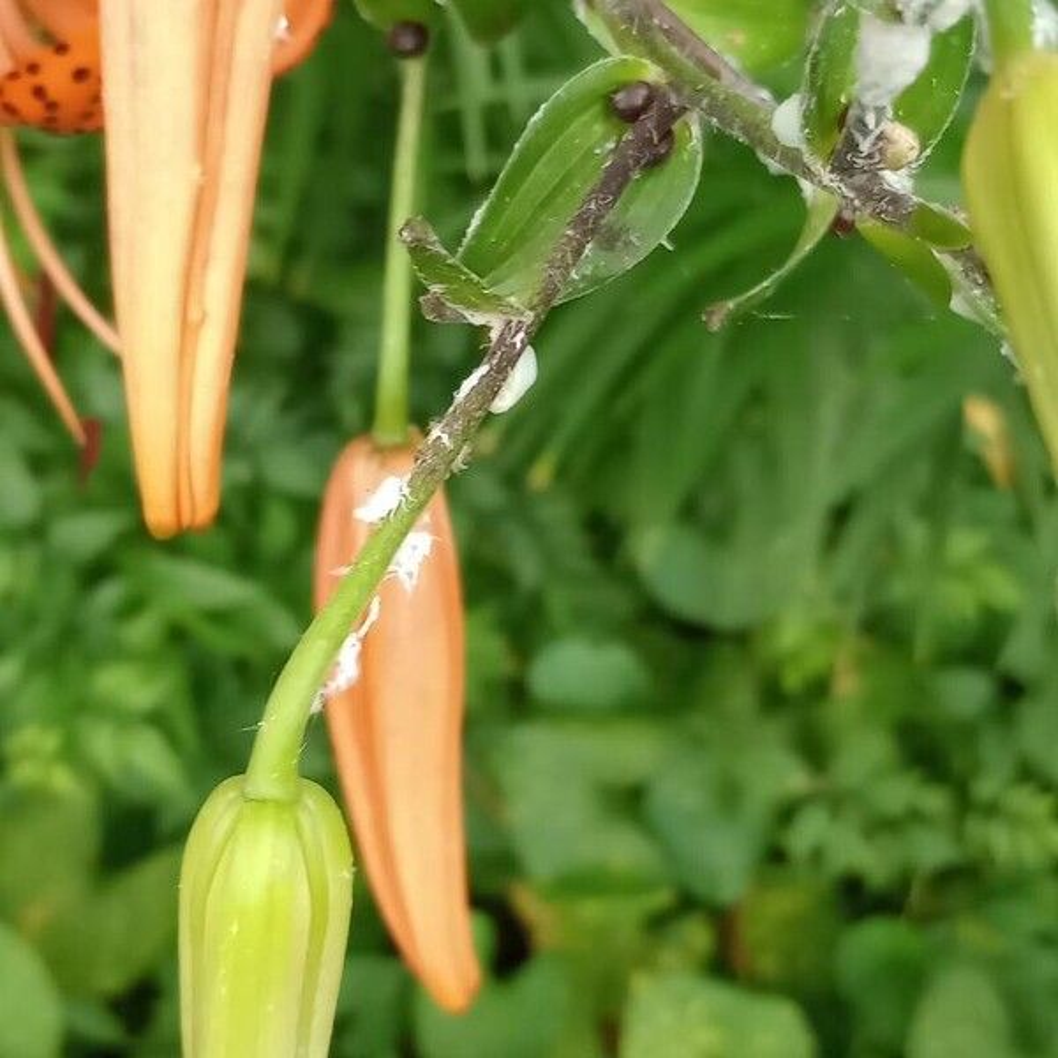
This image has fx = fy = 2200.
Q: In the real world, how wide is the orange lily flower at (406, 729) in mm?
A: 16 millimetres.
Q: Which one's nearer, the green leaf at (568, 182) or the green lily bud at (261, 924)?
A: The green lily bud.
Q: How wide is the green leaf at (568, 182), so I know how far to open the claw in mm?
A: 19 millimetres.
